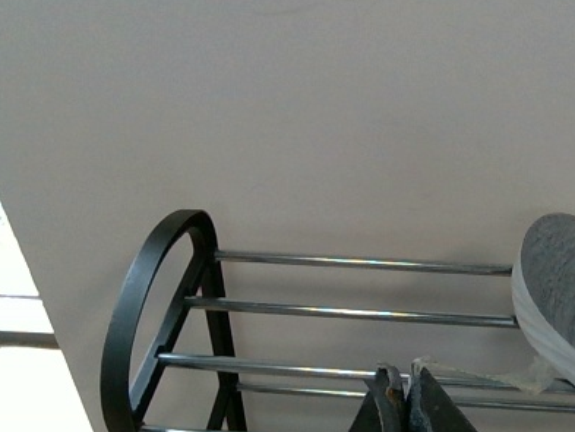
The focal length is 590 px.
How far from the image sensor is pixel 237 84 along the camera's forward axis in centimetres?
43.6

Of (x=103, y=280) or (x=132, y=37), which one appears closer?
(x=132, y=37)

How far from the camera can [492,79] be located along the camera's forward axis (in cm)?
40.7

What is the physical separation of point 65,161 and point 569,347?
0.400 metres

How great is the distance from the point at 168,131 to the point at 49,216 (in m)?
0.144

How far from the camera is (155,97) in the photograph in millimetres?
451

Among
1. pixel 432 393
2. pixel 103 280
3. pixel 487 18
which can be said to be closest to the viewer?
pixel 432 393

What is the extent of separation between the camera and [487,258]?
1.575ft

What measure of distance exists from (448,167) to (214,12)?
20.2cm

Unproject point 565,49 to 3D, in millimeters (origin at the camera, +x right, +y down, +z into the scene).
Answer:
(190, -114, 389)

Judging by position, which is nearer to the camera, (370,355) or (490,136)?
(490,136)

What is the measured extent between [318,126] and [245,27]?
86 millimetres

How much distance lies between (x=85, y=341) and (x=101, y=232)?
0.143 metres

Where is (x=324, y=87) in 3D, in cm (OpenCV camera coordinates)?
(2.7, -9.2, 42.7)

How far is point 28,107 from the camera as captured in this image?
47.2 centimetres

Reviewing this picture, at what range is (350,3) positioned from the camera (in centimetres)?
39.5

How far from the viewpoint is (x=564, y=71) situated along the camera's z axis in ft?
1.301

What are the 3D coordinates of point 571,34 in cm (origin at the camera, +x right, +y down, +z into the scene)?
(19.1, -12.2, 38.3)

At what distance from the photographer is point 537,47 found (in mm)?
391

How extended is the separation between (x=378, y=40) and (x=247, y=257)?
0.623ft

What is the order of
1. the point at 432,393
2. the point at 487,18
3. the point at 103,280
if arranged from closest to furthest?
the point at 432,393 < the point at 487,18 < the point at 103,280

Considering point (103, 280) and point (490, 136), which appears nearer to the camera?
point (490, 136)

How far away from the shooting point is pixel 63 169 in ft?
1.626
